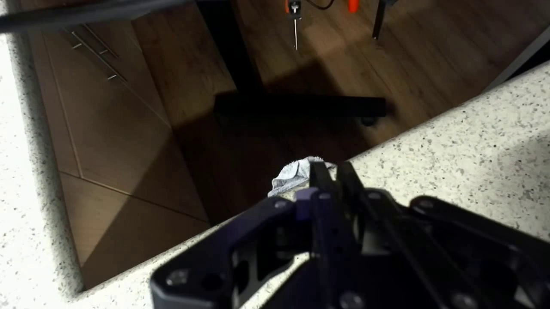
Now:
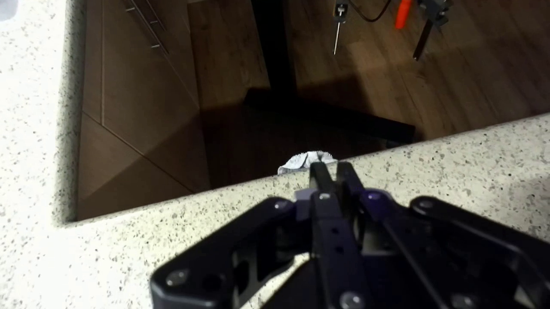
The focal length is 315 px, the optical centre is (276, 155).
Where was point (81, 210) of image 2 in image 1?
[87, 276]
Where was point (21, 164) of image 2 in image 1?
[10, 246]
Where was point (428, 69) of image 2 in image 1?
[384, 39]
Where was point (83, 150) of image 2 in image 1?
[71, 212]
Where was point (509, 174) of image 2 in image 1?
[494, 145]
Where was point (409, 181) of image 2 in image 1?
[405, 173]
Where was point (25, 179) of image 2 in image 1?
[20, 260]
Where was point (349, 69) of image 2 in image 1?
[309, 55]
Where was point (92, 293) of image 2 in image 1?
out of view
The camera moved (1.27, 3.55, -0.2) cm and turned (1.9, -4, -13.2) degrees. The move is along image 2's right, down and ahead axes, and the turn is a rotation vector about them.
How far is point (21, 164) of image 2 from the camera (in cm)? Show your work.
In image 1: (10, 246)
Lens distortion: small
With the camera's turn undone = (10, 246) rotated by (-1.9, 4, 13.2) degrees = (30, 194)
Shift in y = 194 - 164 = 30 px
Pixels from centre = 194 - 155 = 39 px
Depth = (focal length * move down - pixels from centre * move ahead) / shift = (315 * 3.55 - 39 * (-0.2)) / 30 = (1118.25 - (-7.8)) / 30 = 1126.05 / 30 = 37.5 cm
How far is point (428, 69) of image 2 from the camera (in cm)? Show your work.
In image 1: (384, 39)
Lens distortion: small
With the camera's turn undone = (384, 39) rotated by (-1.9, 4, 13.2) degrees = (431, 78)
Shift in y = 78 - 69 = 9 px, too small to triangulate
Depth by eye: about 129.6 cm
